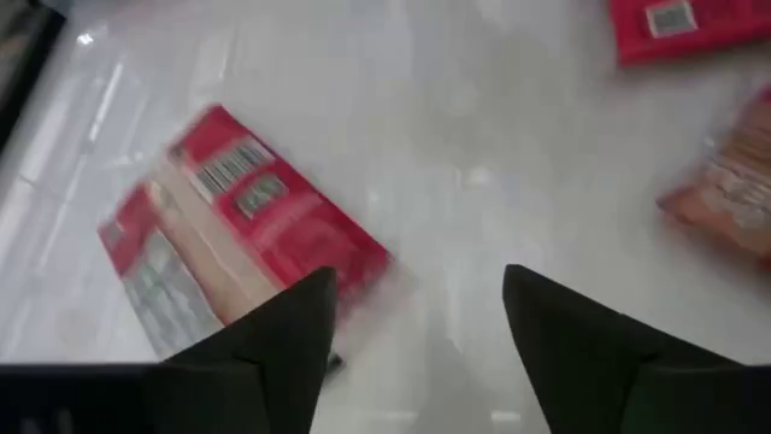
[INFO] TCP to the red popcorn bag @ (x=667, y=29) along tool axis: 0.05 metres
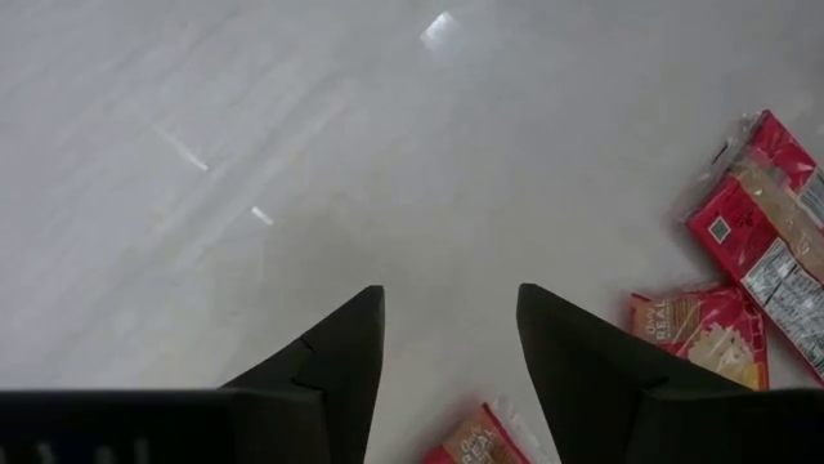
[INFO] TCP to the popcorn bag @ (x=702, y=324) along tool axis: 0.12 metres
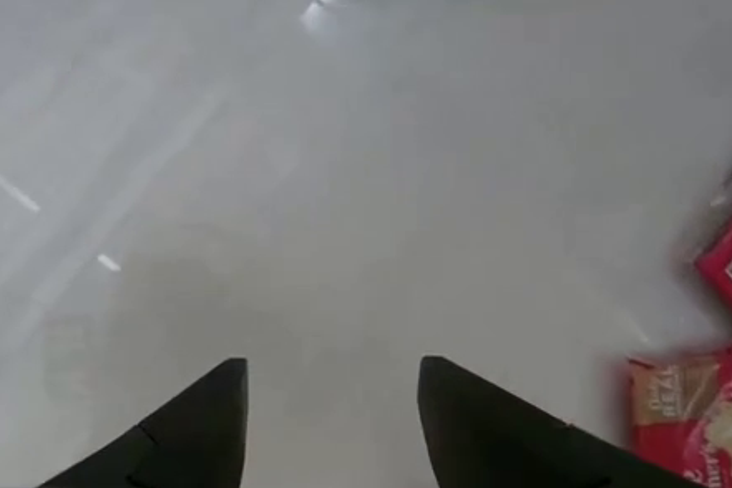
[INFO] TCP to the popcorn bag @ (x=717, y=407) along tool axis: 0.12 metres
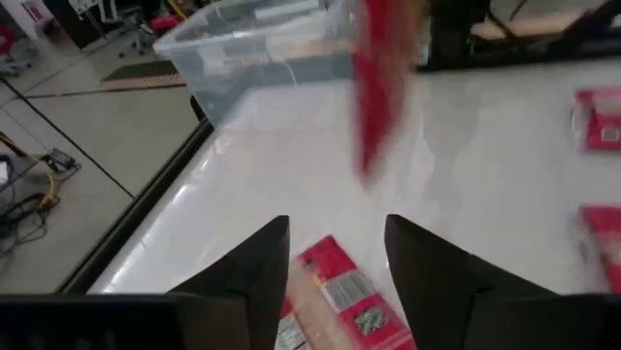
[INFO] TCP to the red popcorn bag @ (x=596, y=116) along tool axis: 0.23 metres
